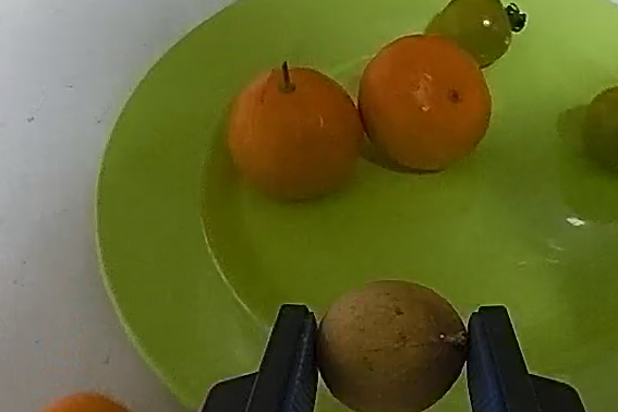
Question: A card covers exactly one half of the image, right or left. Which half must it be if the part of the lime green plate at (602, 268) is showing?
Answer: left

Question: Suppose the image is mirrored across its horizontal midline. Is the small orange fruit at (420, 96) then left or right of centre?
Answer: right

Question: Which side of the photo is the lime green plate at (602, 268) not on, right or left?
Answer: left

